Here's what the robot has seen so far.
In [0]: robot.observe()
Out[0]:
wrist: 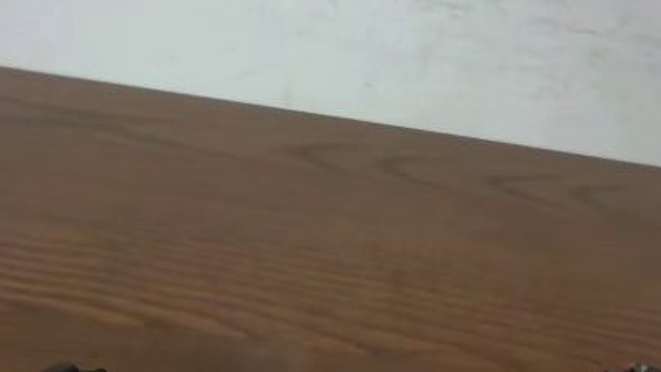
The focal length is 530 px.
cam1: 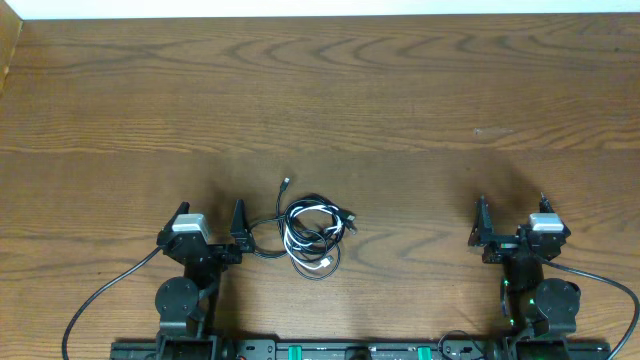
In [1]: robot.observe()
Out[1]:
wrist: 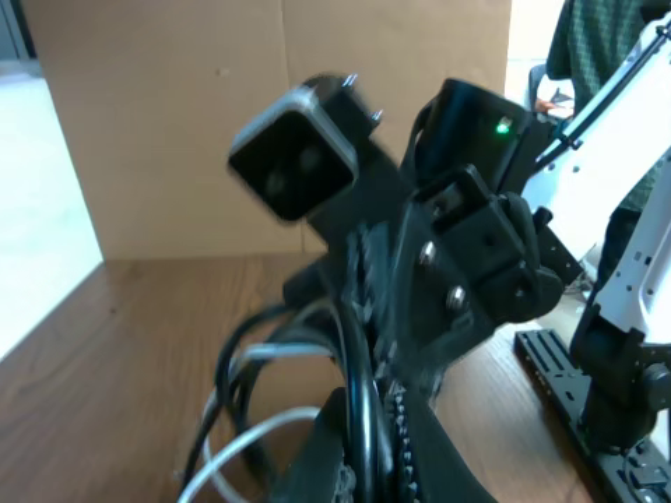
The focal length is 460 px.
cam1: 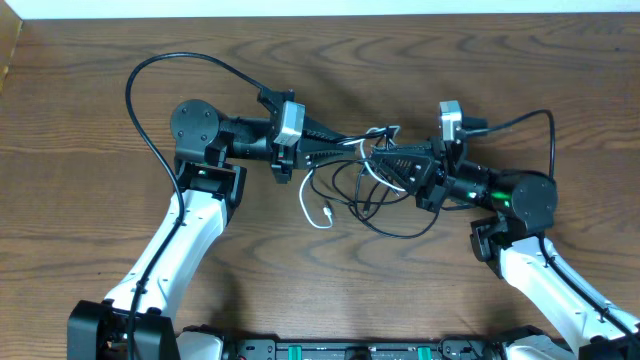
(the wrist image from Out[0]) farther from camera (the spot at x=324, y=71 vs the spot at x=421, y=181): the spot at x=324, y=71
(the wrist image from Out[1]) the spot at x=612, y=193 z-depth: 11.1 inches
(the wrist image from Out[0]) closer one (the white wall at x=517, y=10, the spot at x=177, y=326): the spot at x=177, y=326
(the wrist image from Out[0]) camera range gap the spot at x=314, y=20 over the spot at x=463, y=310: 8.2 inches
